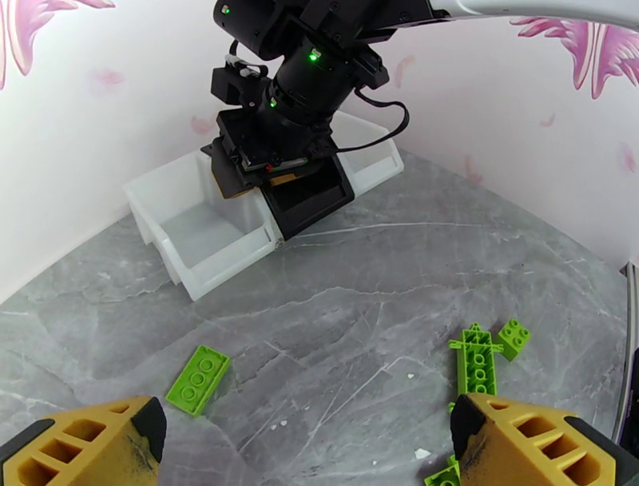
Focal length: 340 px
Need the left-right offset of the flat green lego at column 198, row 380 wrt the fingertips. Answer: Left: 0.101 m.
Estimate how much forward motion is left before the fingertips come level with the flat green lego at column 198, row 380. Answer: About 0.129 m.
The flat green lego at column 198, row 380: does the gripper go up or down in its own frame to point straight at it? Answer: Down.
